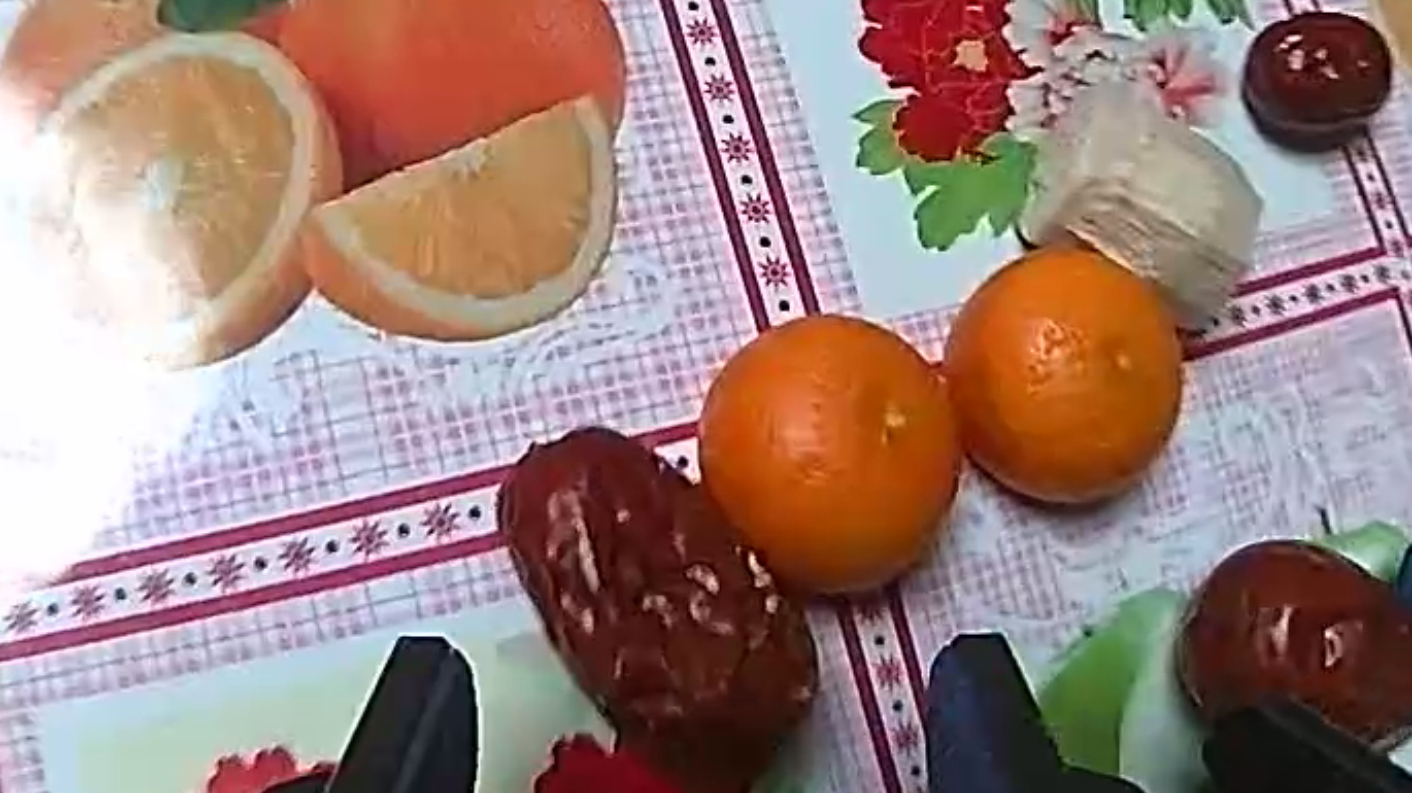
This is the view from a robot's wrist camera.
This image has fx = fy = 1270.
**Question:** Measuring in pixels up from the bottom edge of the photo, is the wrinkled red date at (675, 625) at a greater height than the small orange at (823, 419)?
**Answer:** No.

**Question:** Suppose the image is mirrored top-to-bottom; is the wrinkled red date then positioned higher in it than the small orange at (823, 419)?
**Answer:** Yes.

